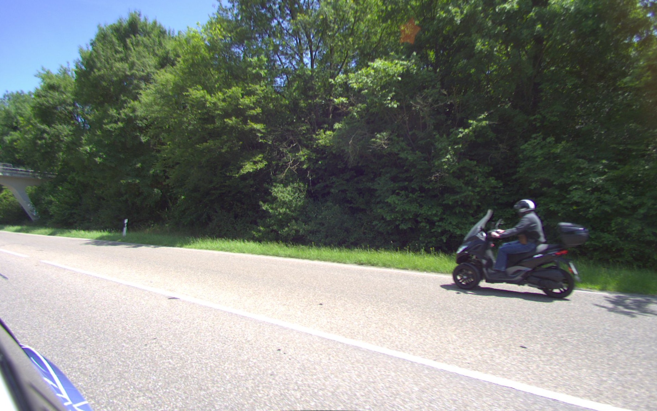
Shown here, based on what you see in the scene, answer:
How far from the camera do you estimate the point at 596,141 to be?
12904mm

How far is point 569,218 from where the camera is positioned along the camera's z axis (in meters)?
10.3

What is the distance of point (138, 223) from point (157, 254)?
15.7 meters

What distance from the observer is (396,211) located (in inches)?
497

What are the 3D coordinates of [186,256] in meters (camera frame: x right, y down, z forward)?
(-4.67, 1.74, 11.67)

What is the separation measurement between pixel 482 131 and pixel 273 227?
911 cm

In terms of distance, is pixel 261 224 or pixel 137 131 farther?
pixel 137 131

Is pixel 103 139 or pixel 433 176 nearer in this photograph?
pixel 433 176

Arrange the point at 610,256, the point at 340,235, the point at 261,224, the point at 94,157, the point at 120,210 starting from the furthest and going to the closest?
the point at 120,210 > the point at 94,157 > the point at 261,224 > the point at 340,235 > the point at 610,256

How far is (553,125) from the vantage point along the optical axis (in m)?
13.2

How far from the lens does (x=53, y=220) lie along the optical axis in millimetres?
31214

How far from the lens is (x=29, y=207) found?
41.1 meters

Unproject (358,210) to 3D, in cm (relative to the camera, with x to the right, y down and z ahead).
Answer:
(163, 27, 1574)

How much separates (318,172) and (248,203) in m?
4.98

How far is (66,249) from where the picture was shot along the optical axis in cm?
1448

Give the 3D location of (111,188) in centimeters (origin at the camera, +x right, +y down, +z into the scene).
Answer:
(-1740, -127, 2798)

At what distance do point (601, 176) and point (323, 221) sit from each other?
9433 millimetres

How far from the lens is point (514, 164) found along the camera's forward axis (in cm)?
1255

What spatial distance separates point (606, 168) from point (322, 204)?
10361 millimetres

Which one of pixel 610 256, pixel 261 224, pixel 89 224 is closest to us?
pixel 610 256

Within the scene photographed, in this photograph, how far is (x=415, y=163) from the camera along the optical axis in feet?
43.7

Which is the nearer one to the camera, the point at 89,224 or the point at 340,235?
the point at 340,235

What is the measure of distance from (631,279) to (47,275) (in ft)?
38.0
